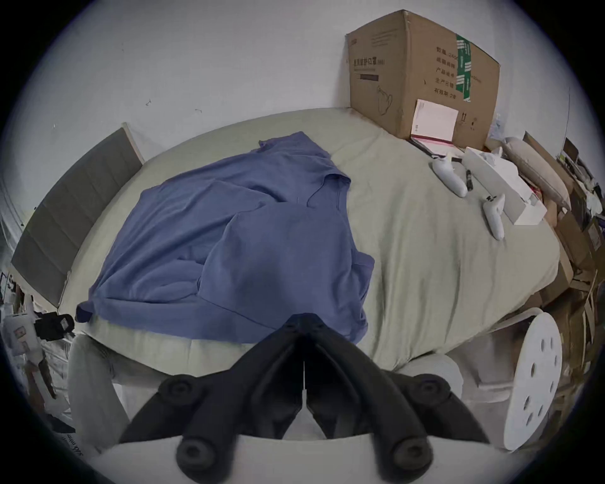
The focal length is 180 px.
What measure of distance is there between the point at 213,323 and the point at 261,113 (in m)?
1.118

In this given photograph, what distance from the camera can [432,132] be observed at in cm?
46.4

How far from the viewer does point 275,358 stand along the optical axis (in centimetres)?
6.6

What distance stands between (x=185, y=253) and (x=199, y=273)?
0.207 feet

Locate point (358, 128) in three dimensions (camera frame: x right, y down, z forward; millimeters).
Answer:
(207, -424, 561)

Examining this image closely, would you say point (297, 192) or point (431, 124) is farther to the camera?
point (431, 124)

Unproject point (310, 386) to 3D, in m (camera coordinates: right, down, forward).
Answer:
(0.005, 0.084, 0.082)

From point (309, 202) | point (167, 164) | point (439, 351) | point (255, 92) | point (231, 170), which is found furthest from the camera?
point (255, 92)

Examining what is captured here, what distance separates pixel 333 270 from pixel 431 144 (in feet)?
1.988

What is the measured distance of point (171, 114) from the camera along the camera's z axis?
2.426 feet

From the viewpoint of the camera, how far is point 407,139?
49.9 centimetres

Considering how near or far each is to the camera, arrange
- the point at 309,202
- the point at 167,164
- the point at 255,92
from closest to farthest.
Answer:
the point at 309,202 → the point at 167,164 → the point at 255,92

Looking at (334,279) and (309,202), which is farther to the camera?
(309,202)

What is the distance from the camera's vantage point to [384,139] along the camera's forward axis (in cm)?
48.3

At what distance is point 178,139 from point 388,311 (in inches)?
55.24

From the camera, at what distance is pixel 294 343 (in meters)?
0.079

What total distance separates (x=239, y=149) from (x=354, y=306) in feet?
1.917

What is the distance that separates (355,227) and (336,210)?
45 mm

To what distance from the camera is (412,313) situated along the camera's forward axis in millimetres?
175

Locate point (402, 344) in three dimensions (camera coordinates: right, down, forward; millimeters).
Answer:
(110, 112, 156)

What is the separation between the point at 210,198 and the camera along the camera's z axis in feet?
1.115

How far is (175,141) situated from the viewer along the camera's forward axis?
0.891 m
